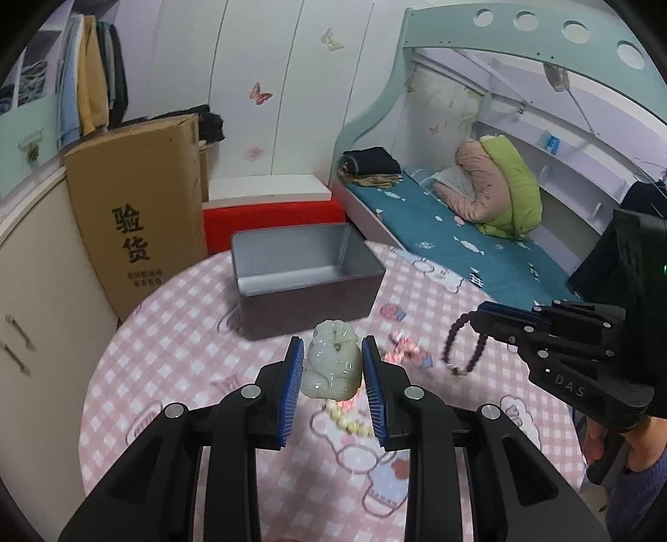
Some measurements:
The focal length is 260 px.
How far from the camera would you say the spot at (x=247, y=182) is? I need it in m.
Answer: Somewhere near 1.324 meters.
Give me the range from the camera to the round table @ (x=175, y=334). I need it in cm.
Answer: Approximately 23.0 centimeters.
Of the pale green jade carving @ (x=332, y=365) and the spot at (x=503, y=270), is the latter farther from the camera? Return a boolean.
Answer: true
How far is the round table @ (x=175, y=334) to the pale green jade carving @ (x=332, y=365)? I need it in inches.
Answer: Just about 7.9 inches.
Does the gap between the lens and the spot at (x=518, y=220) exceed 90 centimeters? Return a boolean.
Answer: true
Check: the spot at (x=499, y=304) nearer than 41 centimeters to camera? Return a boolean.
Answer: true
